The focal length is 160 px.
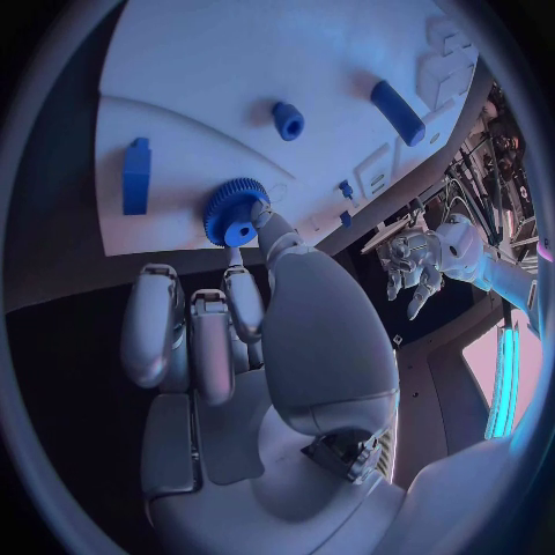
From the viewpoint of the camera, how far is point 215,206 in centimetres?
10.4

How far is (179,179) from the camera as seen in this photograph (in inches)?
3.19

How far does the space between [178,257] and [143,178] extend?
13.3 centimetres

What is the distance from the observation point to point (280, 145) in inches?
3.27

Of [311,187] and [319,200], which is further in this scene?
[319,200]

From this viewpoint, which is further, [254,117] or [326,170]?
[326,170]

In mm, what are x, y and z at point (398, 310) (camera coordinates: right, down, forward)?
(2112, 449, 2113)

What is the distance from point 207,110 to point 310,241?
0.987 ft

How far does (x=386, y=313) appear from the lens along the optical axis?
2181 millimetres

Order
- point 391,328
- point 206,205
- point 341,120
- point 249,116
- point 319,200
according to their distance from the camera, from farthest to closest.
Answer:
point 391,328 > point 319,200 > point 206,205 > point 341,120 > point 249,116

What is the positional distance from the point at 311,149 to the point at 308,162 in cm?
1.4

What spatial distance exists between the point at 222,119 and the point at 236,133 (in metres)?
0.010

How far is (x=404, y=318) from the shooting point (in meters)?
2.045

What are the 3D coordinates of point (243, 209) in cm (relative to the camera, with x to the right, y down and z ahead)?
(-2.3, -4.2, 11.6)

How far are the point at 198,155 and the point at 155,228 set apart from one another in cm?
6.4

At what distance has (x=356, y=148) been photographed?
0.123 m

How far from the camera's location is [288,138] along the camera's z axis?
62 mm

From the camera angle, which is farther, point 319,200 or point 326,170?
point 319,200

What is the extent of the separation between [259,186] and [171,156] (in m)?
0.068

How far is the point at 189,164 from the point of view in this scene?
0.076 meters

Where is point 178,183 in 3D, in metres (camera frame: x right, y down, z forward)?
(-0.061, -0.049, 0.083)

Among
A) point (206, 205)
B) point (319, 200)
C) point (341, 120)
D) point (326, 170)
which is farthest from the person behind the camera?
point (319, 200)

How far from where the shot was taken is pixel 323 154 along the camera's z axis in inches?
4.43
